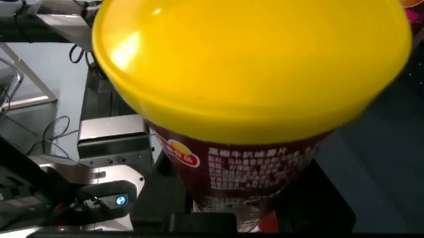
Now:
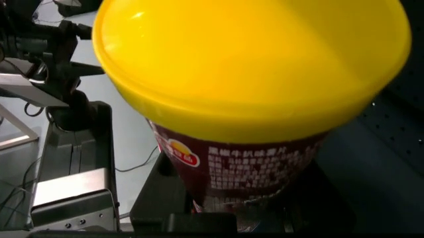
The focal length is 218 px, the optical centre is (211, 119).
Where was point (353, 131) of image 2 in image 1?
[395, 88]
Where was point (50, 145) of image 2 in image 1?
[91, 90]
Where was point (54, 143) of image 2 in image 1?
[95, 88]
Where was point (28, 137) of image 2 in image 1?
[47, 97]
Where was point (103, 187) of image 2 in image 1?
[141, 130]
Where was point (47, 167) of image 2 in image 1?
[89, 108]
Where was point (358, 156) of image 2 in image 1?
[399, 109]
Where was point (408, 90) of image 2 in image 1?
out of view
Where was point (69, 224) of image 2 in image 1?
[111, 160]
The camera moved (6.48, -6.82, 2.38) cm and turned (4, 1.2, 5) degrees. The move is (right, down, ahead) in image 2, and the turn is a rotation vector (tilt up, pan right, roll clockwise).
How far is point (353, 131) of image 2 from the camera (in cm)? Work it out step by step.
In image 1: (395, 88)
Lens distortion: small
Without the rotation = (395, 88) rotated by (-4, -1.2, -5) degrees = (383, 89)
Disparity in y = 89 − 131 = -42 px
Pixels from centre = 89 − 119 = -30 px
Depth = (focal length × move down − pixels from centre × move ahead) ÷ disparity = (218 × (-6.82) − (-30) × 2.38) ÷ (-42) = (-1486.76 − (-71.4)) ÷ (-42) = -1415.36 ÷ (-42) = 33.7 cm
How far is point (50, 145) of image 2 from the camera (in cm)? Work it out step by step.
In image 1: (91, 90)
Lens distortion: small
Without the rotation = (91, 90) rotated by (-4, -1.2, -5) degrees = (84, 116)
Disparity in x = 84 − 50 = 34 px
Pixels from centre = 84 − 211 = -127 px
Depth = (focal length × move right − pixels from centre × move ahead) ÷ disparity = (218 × 6.48 − (-127) × 2.38) ÷ 34 = (1412.64 − (-302.26)) ÷ 34 = 1714.9 ÷ 34 = 50.4 cm
